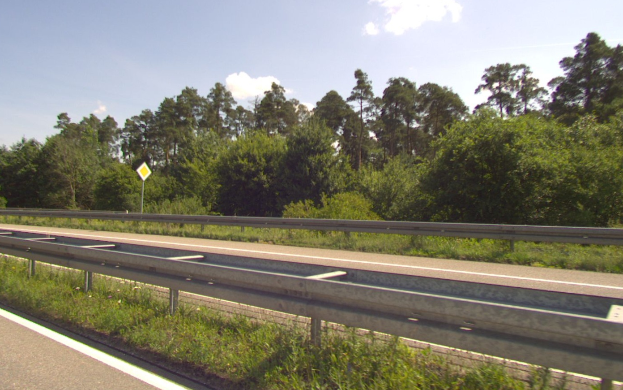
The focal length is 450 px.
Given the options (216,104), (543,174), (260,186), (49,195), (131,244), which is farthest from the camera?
(216,104)

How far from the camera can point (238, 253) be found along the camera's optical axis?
36.3 feet

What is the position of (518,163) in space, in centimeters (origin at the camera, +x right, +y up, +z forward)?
(1207, 179, 2745)

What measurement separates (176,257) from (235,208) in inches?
1090

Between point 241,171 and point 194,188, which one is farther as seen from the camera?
point 194,188

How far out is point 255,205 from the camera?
3652 cm

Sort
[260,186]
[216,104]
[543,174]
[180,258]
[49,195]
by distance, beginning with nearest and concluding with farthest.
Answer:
[180,258]
[543,174]
[260,186]
[49,195]
[216,104]

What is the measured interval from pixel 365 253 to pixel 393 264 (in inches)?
68.3

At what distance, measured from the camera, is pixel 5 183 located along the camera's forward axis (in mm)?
63474

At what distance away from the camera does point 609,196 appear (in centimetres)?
2707

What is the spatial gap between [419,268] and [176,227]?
36.1 feet

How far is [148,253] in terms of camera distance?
1122 cm

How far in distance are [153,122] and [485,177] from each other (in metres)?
62.1

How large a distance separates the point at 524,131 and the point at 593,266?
21917 millimetres

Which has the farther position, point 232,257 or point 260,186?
point 260,186

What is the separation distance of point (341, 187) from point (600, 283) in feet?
86.3

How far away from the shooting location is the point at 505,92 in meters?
52.8

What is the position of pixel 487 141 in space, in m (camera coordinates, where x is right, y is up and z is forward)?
(10.55, 3.14, 28.10)

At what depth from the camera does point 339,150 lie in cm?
3501

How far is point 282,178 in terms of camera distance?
33869mm

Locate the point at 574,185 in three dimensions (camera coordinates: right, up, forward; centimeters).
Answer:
(1608, 55, 2917)

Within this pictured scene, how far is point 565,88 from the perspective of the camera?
45085 millimetres
